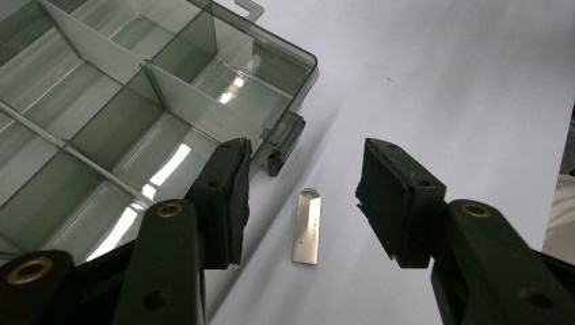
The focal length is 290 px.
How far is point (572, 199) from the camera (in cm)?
18.6
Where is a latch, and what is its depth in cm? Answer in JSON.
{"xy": [285, 144], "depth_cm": 13.6}
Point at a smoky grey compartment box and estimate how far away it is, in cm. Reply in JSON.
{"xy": [137, 102], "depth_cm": 14.0}
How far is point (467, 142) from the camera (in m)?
0.184
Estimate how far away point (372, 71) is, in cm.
19.7
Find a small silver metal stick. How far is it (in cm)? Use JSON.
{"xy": [308, 225], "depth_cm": 15.2}
